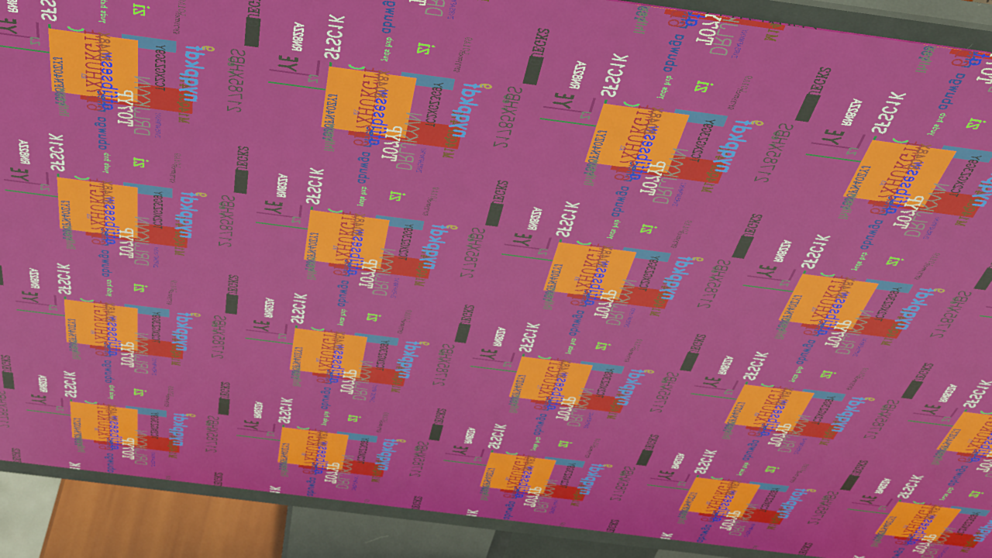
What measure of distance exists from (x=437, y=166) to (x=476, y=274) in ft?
0.188

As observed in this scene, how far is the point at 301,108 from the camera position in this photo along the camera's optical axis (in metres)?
0.577

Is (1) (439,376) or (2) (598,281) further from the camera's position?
(1) (439,376)

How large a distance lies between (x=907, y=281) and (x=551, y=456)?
16.1cm

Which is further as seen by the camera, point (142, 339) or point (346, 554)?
point (346, 554)

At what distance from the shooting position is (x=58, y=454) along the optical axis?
0.771m

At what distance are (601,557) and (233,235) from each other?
0.867 ft

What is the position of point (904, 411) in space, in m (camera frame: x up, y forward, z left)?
(-0.041, 0.701, -0.128)

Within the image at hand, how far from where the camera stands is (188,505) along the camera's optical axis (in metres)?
0.917

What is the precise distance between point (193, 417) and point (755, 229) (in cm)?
22.0

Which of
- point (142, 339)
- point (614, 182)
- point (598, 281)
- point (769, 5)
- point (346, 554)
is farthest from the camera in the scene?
point (346, 554)

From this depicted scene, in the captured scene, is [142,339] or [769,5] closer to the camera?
[769,5]

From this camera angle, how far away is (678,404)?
2.320ft

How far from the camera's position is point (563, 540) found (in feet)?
2.726

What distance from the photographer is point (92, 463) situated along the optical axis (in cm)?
77.6

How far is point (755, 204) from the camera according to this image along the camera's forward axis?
602mm

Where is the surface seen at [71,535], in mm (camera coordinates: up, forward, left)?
(-104, 904, 171)

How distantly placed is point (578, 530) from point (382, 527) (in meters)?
0.138

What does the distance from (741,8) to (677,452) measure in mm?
240

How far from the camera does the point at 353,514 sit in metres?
0.914

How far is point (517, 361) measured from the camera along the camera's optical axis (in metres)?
0.689

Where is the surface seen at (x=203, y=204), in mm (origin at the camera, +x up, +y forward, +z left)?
(21, 621, 81)

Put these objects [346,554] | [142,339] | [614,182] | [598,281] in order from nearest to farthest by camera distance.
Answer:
1. [614,182]
2. [598,281]
3. [142,339]
4. [346,554]
